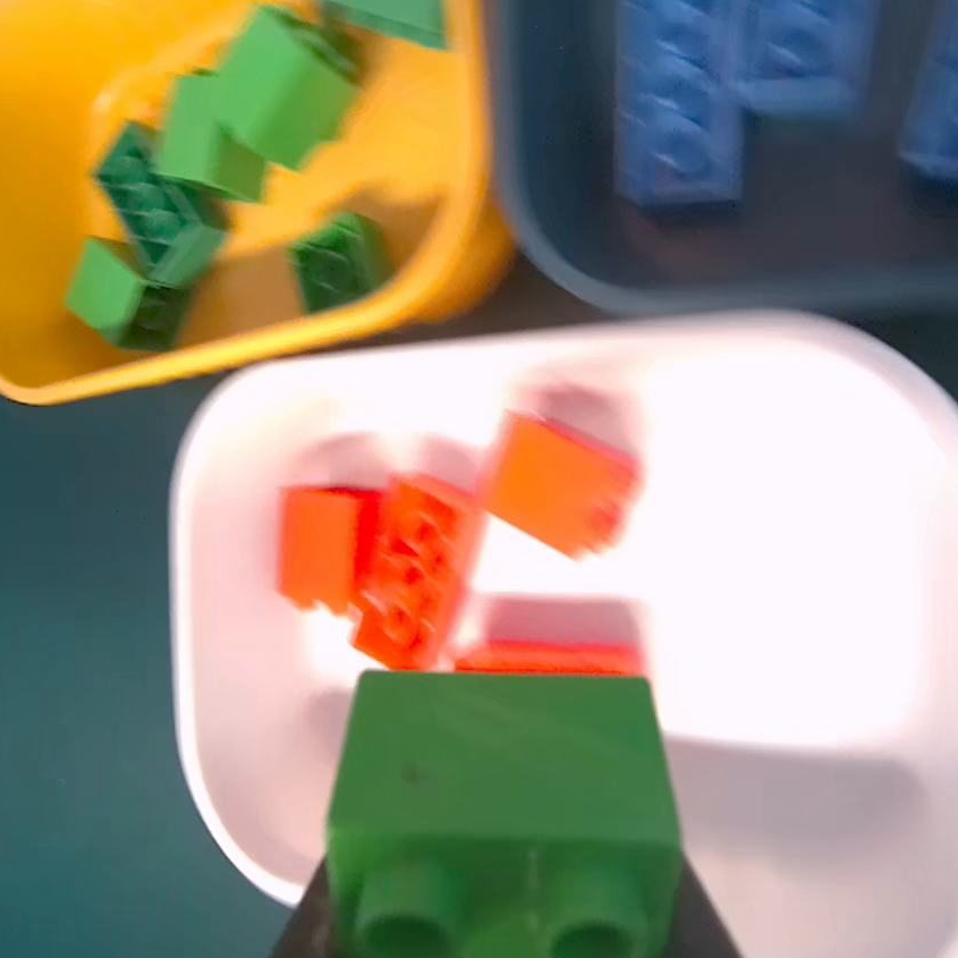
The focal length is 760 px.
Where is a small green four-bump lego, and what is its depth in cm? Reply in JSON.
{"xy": [175, 226], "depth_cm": 32.4}
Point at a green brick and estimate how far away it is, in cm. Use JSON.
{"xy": [500, 849], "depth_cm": 6.9}
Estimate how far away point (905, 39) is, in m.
0.229
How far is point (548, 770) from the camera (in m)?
0.076
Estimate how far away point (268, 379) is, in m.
0.262
